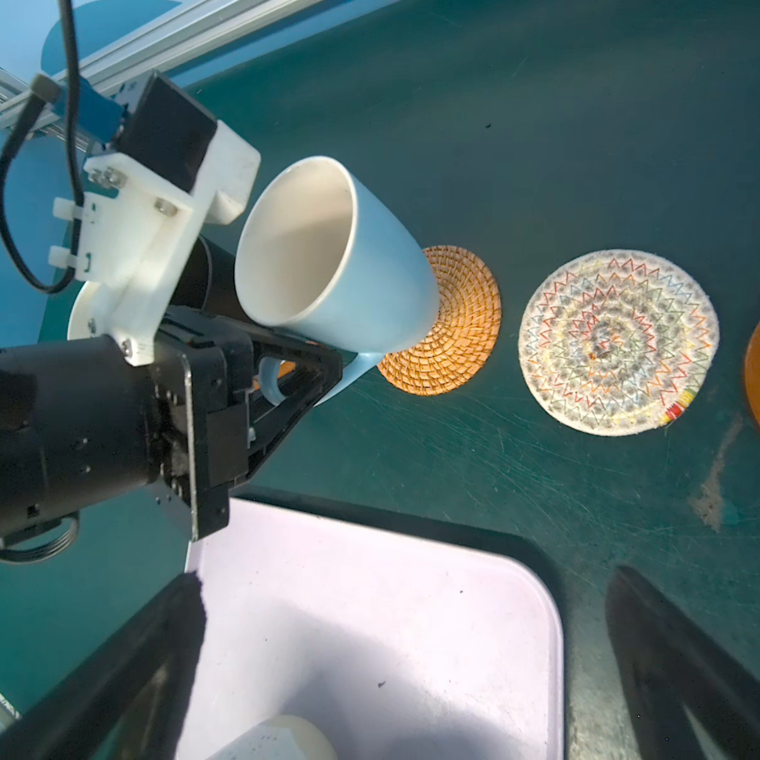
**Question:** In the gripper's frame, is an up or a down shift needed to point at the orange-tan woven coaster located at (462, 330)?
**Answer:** Down

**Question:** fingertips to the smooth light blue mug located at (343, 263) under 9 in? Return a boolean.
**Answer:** True

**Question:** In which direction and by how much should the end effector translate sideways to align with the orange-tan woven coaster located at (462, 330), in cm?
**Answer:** Right by 5.2 cm

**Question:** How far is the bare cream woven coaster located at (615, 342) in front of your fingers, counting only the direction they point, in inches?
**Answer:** 6.6 in

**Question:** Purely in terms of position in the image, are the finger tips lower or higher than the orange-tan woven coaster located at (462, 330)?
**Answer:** Lower

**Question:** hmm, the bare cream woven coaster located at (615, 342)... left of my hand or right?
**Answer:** Right

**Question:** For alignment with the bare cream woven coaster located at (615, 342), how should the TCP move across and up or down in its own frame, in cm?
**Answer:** Right by 13.5 cm, down by 2.4 cm

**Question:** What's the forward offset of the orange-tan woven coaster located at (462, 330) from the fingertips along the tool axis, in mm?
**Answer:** 216 mm

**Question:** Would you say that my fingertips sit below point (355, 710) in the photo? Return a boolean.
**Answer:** False

